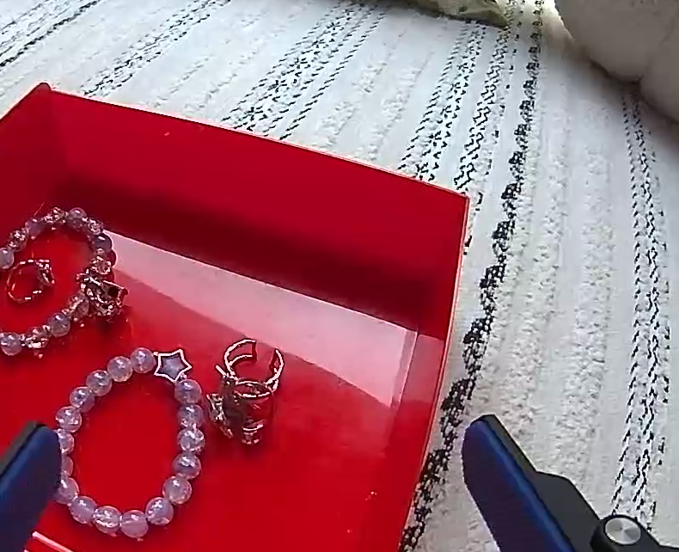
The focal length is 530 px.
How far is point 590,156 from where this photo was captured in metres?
0.329

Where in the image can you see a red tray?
(443, 303)

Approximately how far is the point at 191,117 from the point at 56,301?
142 mm

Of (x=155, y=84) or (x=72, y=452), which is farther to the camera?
(x=155, y=84)

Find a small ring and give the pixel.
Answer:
(30, 279)

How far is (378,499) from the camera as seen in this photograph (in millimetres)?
177

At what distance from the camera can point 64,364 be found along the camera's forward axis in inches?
7.50

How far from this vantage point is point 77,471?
167 millimetres

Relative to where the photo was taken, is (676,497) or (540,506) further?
(676,497)

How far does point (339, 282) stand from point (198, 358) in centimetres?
7.0

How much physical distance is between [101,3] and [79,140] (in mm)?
238

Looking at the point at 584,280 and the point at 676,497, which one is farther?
the point at 584,280

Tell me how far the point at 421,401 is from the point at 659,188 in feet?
0.909

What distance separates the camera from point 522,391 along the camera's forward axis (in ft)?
0.717

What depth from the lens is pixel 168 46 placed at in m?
0.341

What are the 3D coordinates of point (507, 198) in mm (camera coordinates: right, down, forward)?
(97, -44, 290)

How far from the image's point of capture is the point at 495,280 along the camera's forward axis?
0.253 metres

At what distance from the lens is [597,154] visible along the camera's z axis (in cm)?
33.3

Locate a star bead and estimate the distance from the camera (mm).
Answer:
(173, 367), 192 mm

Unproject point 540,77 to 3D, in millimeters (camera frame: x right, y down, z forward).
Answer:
(165, -155, 381)
